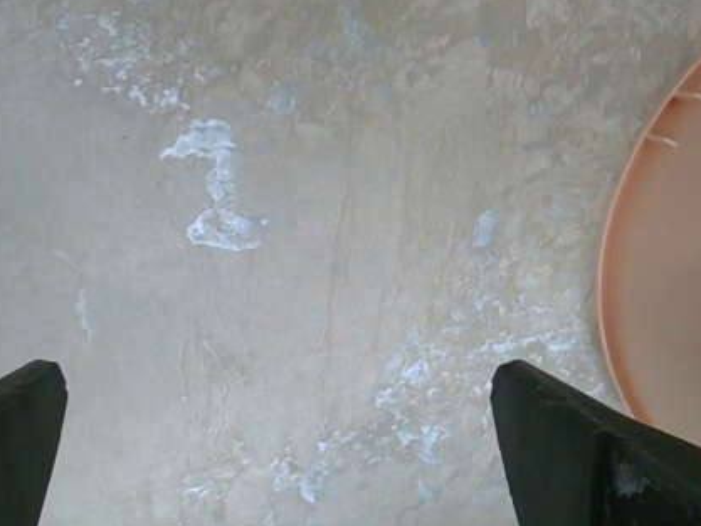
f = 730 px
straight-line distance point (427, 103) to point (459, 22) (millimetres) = 33
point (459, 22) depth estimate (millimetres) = 295
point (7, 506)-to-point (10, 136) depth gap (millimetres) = 207
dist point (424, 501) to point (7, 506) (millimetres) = 255
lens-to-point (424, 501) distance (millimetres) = 341
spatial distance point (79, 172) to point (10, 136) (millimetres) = 36
